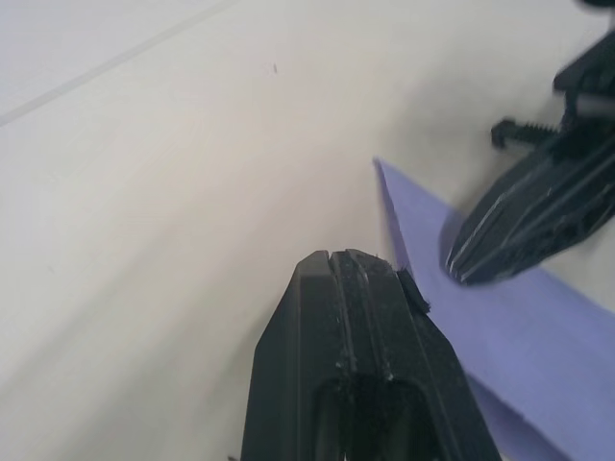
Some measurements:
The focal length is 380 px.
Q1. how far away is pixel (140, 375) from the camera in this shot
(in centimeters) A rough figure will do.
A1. 11 cm

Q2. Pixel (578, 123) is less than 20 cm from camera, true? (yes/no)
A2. Yes

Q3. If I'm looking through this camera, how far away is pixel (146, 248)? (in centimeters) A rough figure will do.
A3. 13 cm

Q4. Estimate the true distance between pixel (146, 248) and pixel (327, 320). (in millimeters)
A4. 90 mm

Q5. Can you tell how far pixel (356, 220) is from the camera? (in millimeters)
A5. 146 mm

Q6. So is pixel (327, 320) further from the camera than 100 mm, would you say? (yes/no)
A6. No

